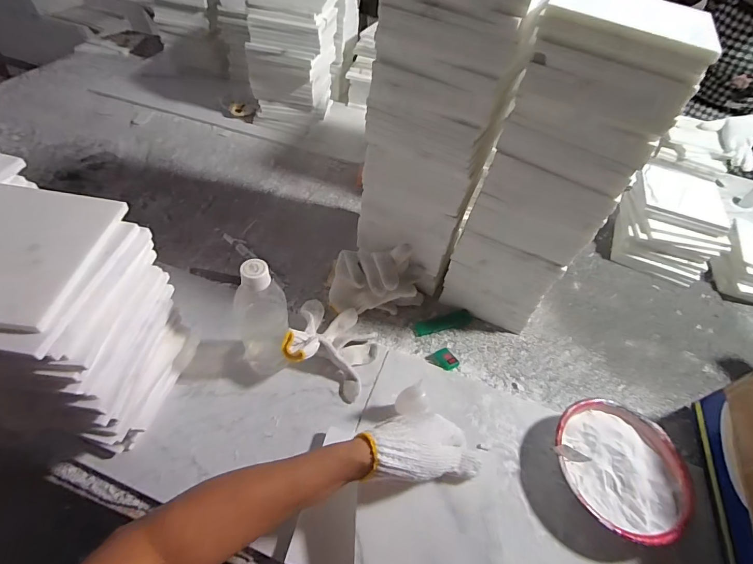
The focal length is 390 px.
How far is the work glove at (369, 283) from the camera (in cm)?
65.3
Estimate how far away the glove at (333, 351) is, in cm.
58.5
